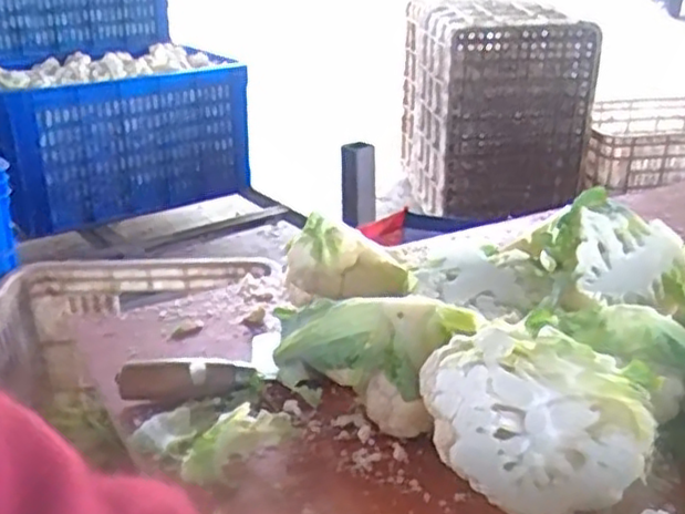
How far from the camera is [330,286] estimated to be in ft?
1.989

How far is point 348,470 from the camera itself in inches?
19.79

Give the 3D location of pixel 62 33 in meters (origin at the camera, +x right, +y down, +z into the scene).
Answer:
(-0.603, -0.481, 1.688)

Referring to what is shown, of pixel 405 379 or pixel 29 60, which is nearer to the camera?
pixel 405 379

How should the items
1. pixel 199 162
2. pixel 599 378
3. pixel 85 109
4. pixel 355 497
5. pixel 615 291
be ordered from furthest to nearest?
pixel 199 162 > pixel 85 109 > pixel 615 291 > pixel 355 497 > pixel 599 378

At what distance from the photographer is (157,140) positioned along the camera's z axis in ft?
5.036

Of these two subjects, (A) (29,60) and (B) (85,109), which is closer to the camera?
(B) (85,109)

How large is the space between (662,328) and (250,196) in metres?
1.269

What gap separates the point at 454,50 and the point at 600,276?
1.107 meters

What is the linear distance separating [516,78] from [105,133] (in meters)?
0.818

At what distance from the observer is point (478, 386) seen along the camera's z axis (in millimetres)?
447

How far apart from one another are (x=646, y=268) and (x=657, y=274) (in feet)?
0.035

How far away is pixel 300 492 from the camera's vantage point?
48.4 cm

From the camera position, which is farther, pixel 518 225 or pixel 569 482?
pixel 518 225

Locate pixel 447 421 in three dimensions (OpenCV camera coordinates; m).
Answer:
(0.062, 0.096, 0.454)

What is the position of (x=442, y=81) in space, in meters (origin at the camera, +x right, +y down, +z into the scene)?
(0.209, -0.368, 1.627)

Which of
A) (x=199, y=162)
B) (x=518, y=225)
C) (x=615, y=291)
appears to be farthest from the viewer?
(x=199, y=162)

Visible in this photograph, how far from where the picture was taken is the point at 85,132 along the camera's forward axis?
4.664ft

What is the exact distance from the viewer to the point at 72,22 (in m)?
1.691

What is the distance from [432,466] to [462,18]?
1.297 meters

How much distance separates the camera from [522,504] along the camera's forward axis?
1.439ft

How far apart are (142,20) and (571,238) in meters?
1.454

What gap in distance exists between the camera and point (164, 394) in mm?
572
